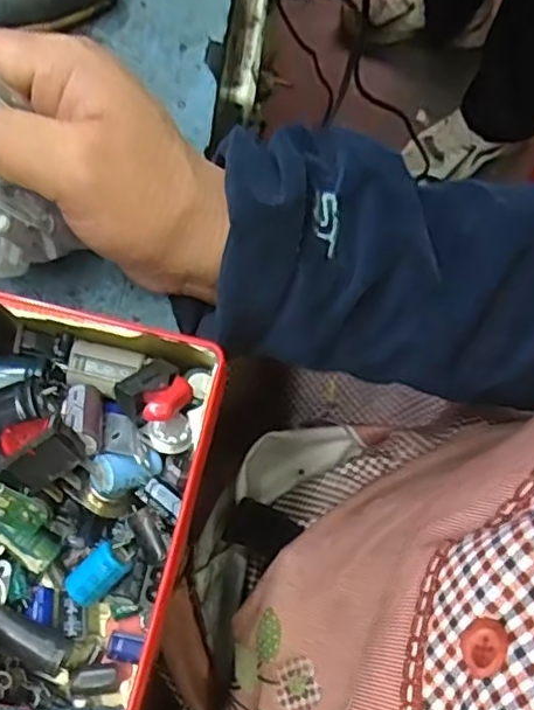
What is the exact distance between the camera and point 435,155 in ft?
4.645

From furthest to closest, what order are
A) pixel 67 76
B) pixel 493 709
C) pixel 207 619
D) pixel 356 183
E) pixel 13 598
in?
pixel 207 619, pixel 356 183, pixel 67 76, pixel 13 598, pixel 493 709

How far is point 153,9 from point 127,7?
0.61 inches

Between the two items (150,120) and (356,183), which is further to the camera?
(356,183)

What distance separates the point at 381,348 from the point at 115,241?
142mm

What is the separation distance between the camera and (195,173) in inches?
12.38

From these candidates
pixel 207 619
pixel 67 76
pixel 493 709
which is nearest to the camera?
pixel 493 709

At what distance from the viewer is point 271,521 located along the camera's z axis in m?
0.422

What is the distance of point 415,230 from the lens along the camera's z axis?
34.1cm

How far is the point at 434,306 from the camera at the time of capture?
34.1 centimetres

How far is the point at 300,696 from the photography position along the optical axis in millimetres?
302

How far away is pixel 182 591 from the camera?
0.447 m

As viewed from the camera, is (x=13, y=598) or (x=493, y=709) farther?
(x=13, y=598)

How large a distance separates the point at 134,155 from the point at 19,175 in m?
0.047

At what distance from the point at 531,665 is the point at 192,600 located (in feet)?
1.002

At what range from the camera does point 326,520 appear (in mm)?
365

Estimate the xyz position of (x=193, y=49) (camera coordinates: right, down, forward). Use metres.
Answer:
(-0.046, -0.166, 0.429)

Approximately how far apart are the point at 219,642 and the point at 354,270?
0.248 m

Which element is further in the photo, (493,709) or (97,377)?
(97,377)

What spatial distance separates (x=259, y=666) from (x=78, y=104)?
0.271 metres

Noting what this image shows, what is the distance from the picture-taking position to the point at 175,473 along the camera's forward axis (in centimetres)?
27.3

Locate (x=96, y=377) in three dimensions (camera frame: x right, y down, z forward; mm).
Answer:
(-73, 11, 288)

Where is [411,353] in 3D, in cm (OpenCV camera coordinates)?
(6.9, 0.3, 35.8)
